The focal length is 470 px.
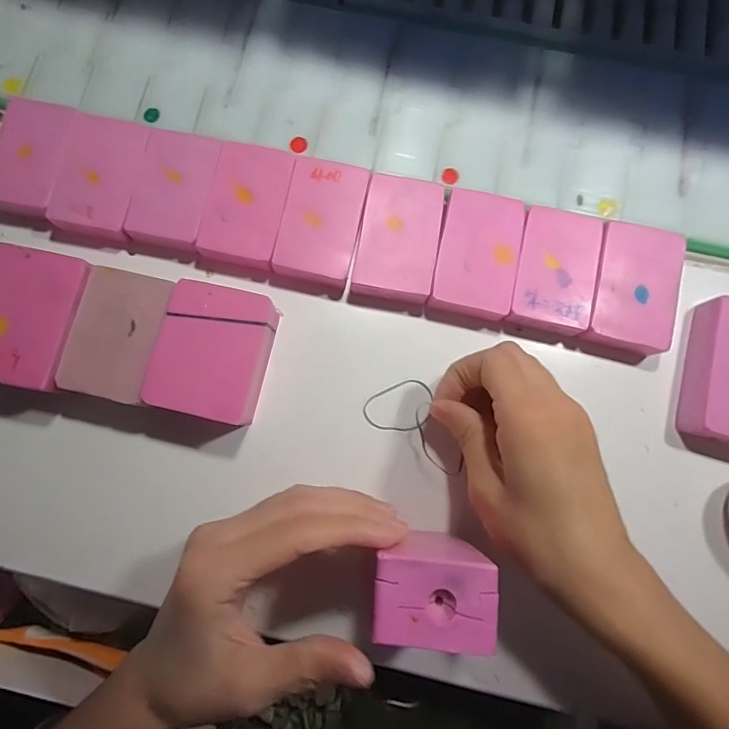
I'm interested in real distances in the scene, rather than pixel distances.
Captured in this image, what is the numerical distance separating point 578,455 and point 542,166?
183mm

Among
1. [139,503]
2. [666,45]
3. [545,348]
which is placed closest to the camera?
[139,503]

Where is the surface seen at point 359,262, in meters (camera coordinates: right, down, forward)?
(-0.004, -0.058, 0.264)

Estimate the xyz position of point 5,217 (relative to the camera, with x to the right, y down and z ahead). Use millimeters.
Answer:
(-220, -90, 268)

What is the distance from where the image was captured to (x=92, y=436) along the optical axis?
257 millimetres

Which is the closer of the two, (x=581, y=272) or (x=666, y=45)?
(x=581, y=272)

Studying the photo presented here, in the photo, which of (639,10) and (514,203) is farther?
(639,10)

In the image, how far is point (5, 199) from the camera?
0.25 metres

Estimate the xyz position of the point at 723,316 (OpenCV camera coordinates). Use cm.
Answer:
(19.6, -2.8, 27.0)

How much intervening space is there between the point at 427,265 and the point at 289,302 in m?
0.08

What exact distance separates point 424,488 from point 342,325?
10.2 cm

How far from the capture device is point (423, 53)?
297 mm

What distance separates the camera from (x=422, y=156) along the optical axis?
0.29 metres

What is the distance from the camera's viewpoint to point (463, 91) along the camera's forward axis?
0.29 m

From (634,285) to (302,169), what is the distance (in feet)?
0.66

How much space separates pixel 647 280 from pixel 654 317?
0.069 feet

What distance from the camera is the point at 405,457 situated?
0.868 feet

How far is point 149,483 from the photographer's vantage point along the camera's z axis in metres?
0.26

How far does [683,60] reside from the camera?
1.027 ft

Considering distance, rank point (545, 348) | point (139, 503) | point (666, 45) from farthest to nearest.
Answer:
point (666, 45), point (545, 348), point (139, 503)

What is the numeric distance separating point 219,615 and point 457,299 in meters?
0.19

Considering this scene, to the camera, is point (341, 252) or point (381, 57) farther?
point (381, 57)

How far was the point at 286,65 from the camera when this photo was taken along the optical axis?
0.29m
